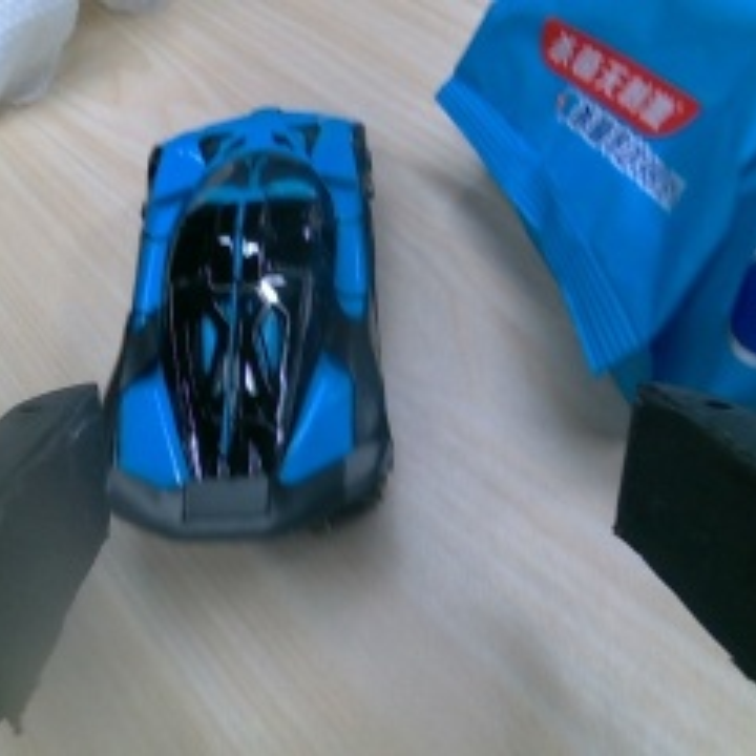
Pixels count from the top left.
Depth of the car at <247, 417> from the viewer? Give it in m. 0.147
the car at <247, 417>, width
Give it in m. 0.061
